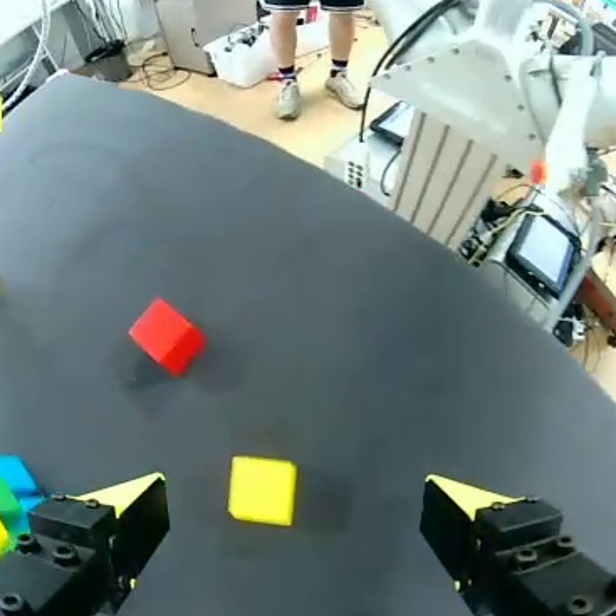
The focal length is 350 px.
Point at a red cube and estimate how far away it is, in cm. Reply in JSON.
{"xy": [167, 336], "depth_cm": 19.7}
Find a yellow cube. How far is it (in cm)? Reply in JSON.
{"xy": [264, 482], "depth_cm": 17.2}
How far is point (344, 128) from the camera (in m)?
1.309
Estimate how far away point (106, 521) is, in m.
0.069
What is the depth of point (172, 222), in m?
0.258
